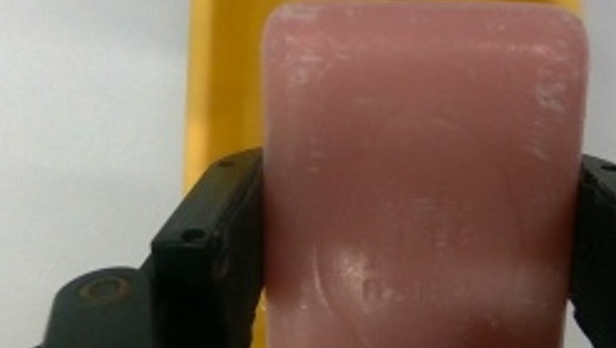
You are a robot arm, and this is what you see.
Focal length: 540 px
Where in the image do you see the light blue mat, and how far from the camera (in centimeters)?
can't see any light blue mat
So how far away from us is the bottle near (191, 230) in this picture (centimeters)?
not visible
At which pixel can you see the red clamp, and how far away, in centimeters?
not in frame
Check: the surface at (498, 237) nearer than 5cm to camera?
no
